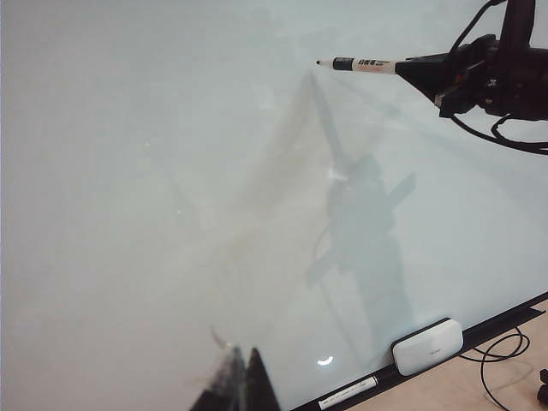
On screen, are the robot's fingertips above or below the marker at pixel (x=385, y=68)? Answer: below
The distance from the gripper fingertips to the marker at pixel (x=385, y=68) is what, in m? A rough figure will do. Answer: 0.40 m
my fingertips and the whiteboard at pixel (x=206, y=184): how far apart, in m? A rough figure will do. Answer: 0.44 m
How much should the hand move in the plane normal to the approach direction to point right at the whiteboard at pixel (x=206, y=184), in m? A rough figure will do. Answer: 0.10 m to the left, then 0.15 m down
